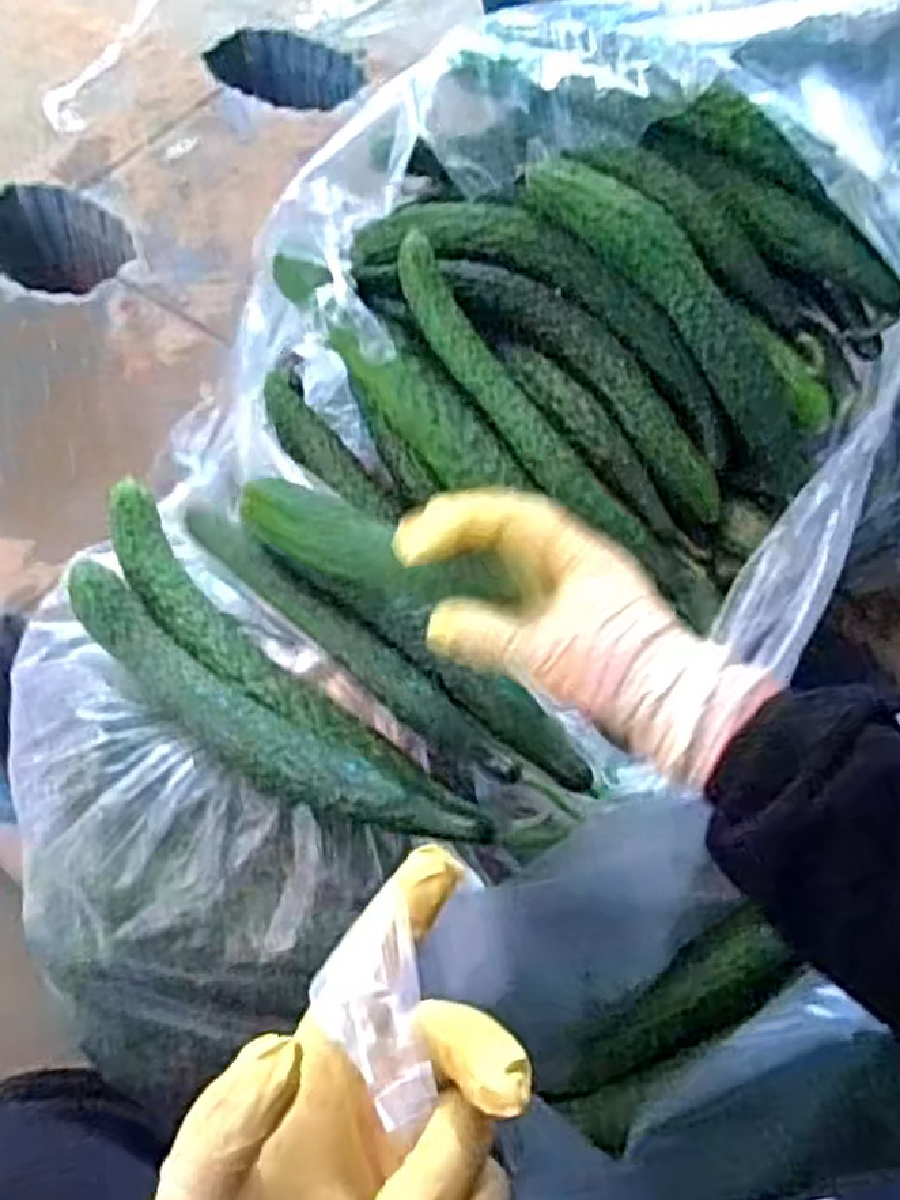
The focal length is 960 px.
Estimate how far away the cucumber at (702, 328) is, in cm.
62.2
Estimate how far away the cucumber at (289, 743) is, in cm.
51.6
